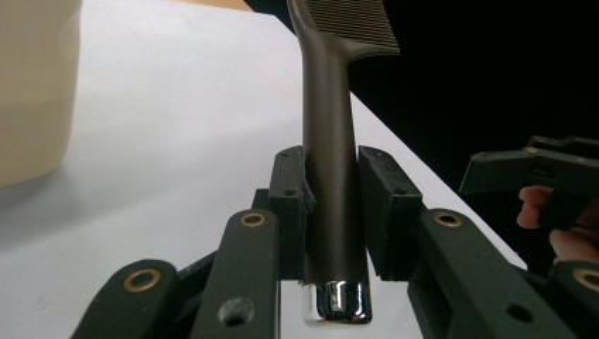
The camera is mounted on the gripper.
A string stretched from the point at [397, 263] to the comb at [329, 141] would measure 3.9cm.
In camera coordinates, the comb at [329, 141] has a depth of 9.3cm.
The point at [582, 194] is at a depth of 17.7cm.
